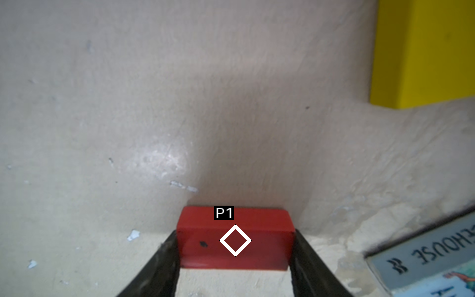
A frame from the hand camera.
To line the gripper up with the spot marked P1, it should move 1 mm right and 9 mm up.
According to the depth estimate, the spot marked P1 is 85 mm from the camera.
